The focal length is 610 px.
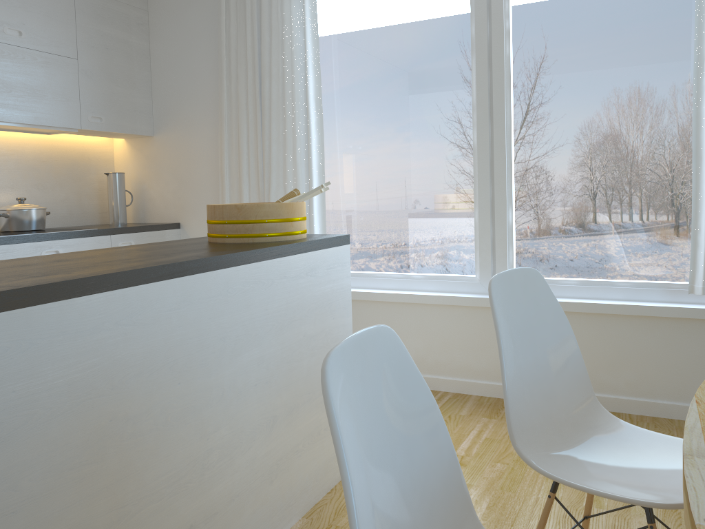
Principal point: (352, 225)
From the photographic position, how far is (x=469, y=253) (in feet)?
11.1

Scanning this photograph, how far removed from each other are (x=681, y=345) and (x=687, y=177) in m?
0.79

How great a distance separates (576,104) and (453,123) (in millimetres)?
647

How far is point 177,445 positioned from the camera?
61.2 inches

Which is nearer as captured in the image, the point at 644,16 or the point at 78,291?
the point at 78,291

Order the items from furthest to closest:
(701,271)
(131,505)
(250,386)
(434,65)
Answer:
1. (434,65)
2. (701,271)
3. (250,386)
4. (131,505)

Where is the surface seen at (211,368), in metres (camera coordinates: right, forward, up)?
(-0.39, 1.68, -0.39)

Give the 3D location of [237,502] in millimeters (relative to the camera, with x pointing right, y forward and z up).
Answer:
(-335, 1782, -808)

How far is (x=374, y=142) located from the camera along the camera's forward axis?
359cm

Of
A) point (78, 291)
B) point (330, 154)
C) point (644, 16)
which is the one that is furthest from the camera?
point (330, 154)

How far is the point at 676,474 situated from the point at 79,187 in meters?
3.86

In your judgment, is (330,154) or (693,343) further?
(330,154)

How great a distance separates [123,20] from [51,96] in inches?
31.4

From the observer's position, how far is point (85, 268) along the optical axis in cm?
147

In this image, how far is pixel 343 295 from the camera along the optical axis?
240 centimetres

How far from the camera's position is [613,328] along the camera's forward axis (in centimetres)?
299

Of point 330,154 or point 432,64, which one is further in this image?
point 330,154

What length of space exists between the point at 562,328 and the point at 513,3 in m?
2.11

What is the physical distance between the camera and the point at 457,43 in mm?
3342

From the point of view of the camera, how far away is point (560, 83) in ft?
10.2

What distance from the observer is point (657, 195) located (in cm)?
296

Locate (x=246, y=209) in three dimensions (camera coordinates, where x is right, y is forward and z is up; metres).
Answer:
(-0.37, 2.16, 0.06)

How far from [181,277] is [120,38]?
2939 millimetres
